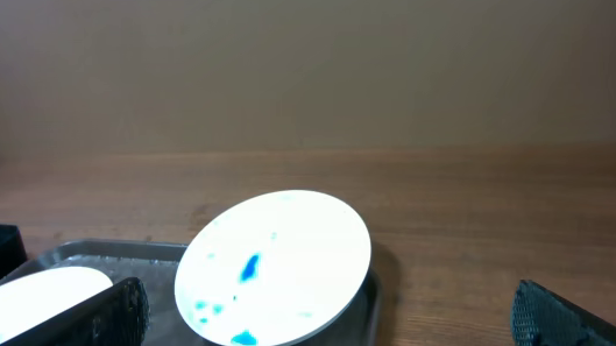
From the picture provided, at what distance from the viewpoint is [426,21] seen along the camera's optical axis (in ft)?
1.66

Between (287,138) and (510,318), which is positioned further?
(287,138)

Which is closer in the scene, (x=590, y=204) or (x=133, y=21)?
(x=590, y=204)

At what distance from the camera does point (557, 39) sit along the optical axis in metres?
0.47

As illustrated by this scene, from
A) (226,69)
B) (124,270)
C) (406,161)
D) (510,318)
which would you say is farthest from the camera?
(226,69)

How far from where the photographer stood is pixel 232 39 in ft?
1.95

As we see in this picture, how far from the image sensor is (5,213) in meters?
0.61

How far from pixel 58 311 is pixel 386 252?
0.33 meters

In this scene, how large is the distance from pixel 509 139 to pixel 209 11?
1.640 feet

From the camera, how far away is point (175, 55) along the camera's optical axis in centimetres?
63.3

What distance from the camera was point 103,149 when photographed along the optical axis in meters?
0.78

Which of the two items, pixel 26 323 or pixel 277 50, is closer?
pixel 26 323

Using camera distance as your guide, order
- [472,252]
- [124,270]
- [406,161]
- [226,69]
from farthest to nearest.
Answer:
[226,69], [406,161], [124,270], [472,252]

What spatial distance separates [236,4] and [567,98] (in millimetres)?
498

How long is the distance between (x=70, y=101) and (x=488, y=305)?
2.573 ft

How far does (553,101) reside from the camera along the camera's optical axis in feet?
1.68

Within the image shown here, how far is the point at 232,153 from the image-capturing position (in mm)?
692

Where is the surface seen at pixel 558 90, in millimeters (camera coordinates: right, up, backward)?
(351, 115, -501)

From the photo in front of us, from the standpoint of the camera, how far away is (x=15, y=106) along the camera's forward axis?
78.5 cm

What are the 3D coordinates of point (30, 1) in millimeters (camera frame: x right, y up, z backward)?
(-473, 293, -658)

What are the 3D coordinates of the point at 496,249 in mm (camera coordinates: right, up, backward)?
(187, -76, -365)

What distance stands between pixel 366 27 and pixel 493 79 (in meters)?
0.20

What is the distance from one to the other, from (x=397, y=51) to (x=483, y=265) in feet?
1.06
